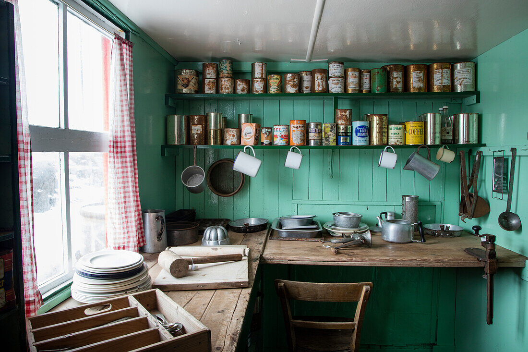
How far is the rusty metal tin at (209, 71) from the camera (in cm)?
251.8
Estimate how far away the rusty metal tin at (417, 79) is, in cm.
245.7
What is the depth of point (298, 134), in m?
2.436
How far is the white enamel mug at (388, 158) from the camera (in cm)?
235.2
